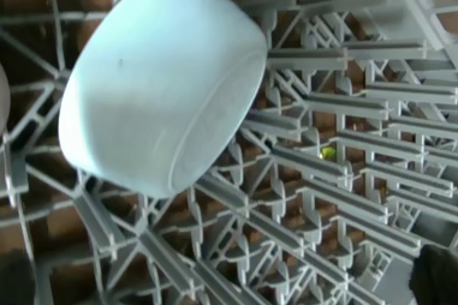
Prompt: What depth would a depth sensor at the camera report for the grey rack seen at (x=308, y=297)? Give it in cm. Round it. Write numbers in words.
Response: Thirty-six centimetres.

Prompt: In the end effector's frame, what is the left/right and up/down move toward the grey rack? Give it in cm. Round it. Write numbers in words.
Response: Right eight centimetres, down twenty-one centimetres.

